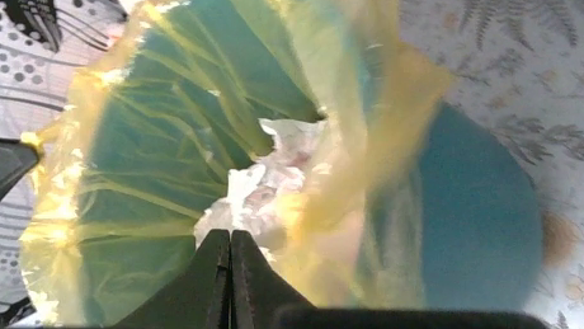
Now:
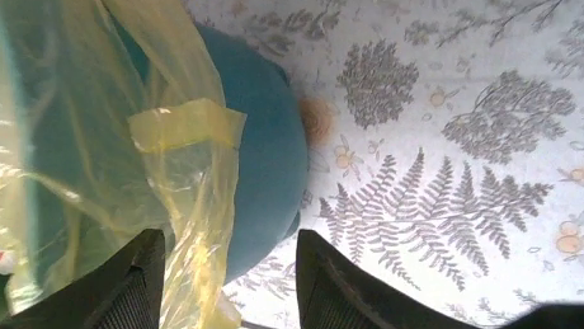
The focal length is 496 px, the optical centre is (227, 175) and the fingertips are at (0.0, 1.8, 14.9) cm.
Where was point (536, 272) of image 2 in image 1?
out of view
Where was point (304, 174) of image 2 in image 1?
[527, 286]
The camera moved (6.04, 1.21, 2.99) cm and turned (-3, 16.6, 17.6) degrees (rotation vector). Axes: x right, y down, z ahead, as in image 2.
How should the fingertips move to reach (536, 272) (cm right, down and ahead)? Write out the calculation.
In image 1: out of view, so can't triangulate
Depth ≈ 31.1 cm
Right of the camera ≈ 19.7 cm
Down from the camera ≈ 6.1 cm
Offset = (right, down, depth) - fingertips = (19.7, 6.1, 31.1) - (0.0, 1.8, 14.9) = (19.7, 4.3, 16.2) cm
Would the fingertips close on that exact spot? no
